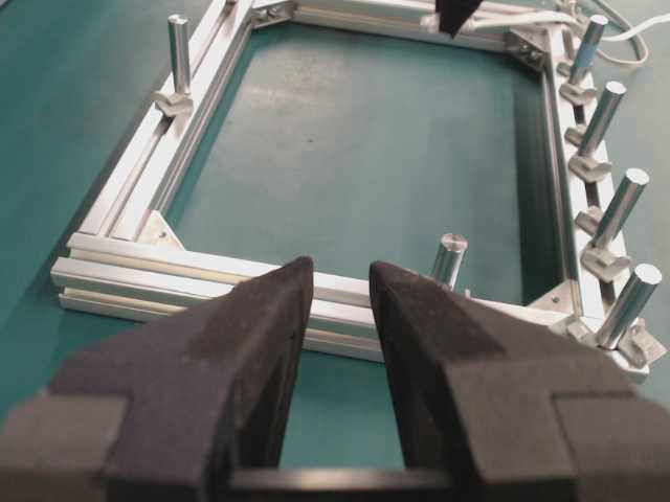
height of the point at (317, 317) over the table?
~3 centimeters.
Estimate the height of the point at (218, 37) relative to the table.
~2 centimeters.
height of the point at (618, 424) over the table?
~25 centimeters.
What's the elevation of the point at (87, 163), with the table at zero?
~0 centimeters.
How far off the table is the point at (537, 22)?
~3 centimeters.
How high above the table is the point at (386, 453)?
~0 centimeters.
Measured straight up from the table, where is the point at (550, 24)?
~3 centimeters.
